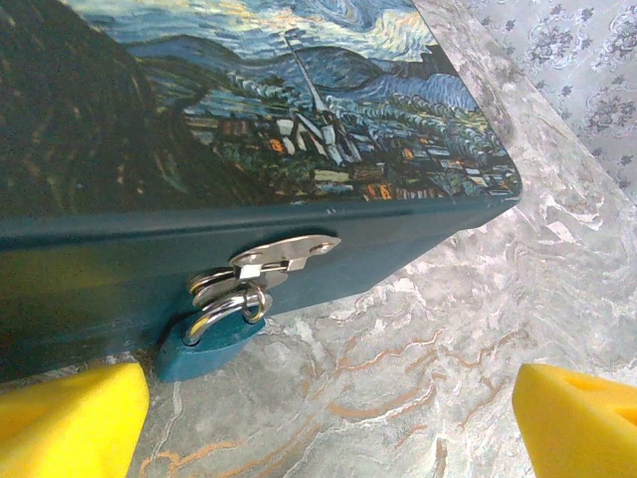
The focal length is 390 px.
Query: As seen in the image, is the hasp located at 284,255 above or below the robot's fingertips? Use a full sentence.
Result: The hasp located at 284,255 appears above the robot's fingertips in the image.
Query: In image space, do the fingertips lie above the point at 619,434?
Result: Yes.
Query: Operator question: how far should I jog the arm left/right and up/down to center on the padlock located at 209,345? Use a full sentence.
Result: For a straight-on approach to the padlock located at 209,345, shift the end effector 1.1 inches left and 0.3 inches up.
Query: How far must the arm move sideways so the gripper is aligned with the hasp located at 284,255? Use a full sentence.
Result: Seen from the wrist camera, the hasp located at 284,255 is offset from the fingertips by 0.3 inches left.
